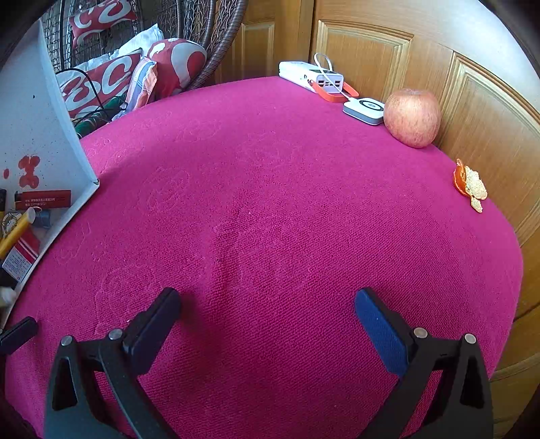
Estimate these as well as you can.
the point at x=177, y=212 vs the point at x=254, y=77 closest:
The point at x=177, y=212.
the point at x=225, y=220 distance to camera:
145 millimetres.
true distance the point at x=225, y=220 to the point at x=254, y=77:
645 millimetres.
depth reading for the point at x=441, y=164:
200 millimetres.
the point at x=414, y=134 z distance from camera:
193 millimetres.
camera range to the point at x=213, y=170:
178 millimetres.
